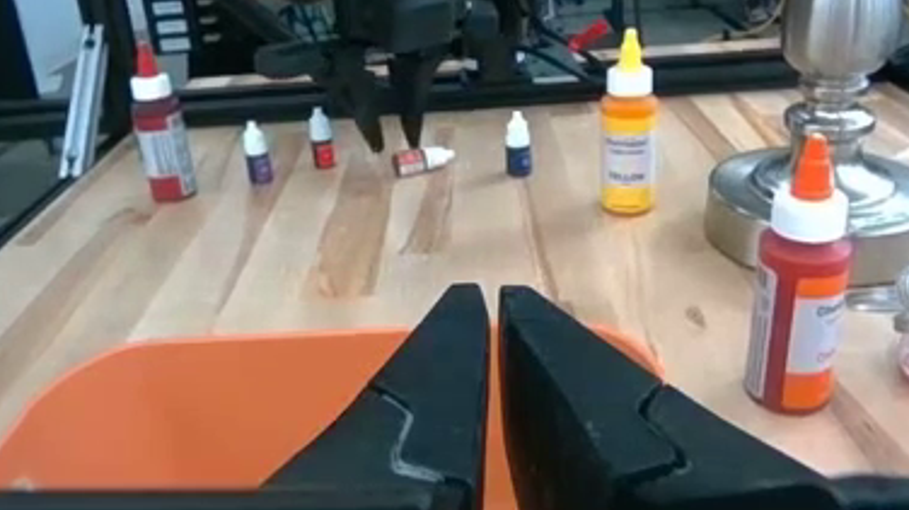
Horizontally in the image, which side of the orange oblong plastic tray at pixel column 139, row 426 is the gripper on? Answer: Right
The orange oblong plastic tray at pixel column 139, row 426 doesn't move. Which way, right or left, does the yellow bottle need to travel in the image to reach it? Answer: Left
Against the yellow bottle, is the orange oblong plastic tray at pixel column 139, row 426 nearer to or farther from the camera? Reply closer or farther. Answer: Closer
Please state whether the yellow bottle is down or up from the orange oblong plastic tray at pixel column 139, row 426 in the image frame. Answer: Up
